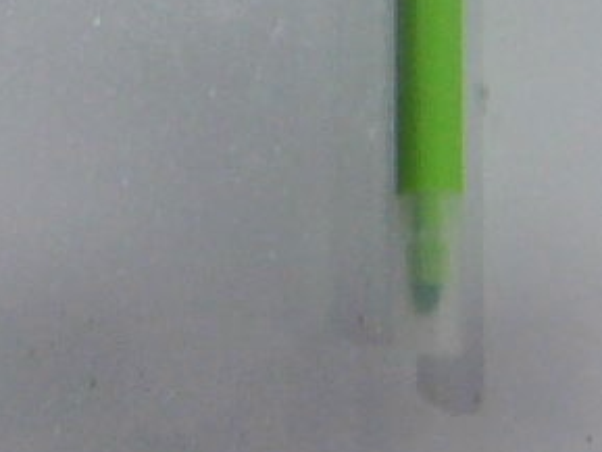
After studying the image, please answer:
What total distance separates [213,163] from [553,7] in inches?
3.54

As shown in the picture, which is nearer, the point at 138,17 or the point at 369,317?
the point at 369,317

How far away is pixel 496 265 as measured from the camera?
238mm

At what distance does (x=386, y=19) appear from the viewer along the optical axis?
0.251m

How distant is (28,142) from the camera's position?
0.846 ft

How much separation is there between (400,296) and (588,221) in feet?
0.156

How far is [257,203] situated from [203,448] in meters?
0.059

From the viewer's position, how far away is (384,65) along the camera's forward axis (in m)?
0.249

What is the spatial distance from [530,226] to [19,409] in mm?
127

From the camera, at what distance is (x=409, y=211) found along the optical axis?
242 mm

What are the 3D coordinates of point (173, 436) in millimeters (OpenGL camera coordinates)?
(-29, -49, -241)

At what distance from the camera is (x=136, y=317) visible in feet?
0.810

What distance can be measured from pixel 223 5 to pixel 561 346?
0.380ft

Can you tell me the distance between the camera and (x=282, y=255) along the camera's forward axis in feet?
0.803

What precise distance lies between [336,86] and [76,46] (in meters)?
0.064

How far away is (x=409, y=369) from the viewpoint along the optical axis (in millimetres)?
236

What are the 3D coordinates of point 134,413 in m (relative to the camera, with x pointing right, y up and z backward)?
(-0.039, -0.044, -0.243)

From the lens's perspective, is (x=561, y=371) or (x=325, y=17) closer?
(x=561, y=371)

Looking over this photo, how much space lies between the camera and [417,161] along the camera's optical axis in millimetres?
242

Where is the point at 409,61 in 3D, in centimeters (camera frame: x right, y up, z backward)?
(2.6, 3.9, -24.5)

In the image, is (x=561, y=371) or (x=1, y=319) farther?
(x=1, y=319)
